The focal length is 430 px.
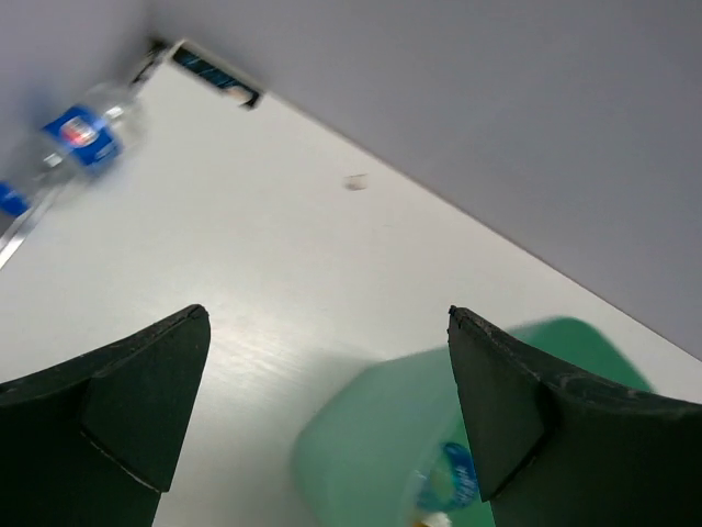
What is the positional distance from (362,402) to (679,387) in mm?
608

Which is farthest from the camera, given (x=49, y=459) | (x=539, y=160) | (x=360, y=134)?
(x=360, y=134)

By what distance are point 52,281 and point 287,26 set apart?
0.344 meters

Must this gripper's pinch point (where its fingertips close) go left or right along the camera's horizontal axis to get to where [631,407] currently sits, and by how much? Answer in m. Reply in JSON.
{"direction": "right", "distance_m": 0.047}

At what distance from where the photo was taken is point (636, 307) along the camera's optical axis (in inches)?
25.97

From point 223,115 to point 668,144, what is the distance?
1.540ft

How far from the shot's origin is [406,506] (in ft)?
0.695

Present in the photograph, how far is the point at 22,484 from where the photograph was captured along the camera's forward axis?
66 mm

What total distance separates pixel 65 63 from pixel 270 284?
285mm

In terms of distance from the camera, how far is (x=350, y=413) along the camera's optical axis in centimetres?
38.6

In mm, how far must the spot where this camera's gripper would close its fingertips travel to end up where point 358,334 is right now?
355

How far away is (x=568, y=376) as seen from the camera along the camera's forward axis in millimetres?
85

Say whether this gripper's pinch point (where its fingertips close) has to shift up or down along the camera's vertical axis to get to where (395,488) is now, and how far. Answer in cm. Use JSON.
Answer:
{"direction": "down", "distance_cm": 10.0}

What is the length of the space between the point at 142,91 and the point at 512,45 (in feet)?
1.272

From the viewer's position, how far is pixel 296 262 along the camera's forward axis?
0.493m

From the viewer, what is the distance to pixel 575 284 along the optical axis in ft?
2.151

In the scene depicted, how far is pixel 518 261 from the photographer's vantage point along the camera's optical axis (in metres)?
0.622

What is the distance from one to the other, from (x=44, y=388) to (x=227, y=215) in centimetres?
41.4

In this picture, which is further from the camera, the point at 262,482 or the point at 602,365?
the point at 262,482

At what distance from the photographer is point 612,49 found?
0.358 m

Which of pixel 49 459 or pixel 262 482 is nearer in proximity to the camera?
pixel 49 459

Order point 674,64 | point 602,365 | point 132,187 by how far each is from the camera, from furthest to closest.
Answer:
point 132,187 > point 674,64 > point 602,365

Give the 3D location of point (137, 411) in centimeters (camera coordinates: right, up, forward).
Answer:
(-4.7, -3.3, 9.9)

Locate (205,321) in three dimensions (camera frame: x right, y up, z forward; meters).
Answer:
(-0.046, -0.018, 0.146)

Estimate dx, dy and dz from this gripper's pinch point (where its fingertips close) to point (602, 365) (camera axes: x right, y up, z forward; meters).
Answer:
(0.190, -0.052, 0.153)

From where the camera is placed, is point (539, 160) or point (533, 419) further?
point (539, 160)

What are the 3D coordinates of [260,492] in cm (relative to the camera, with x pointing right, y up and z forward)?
(-8.0, -21.8, 41.6)
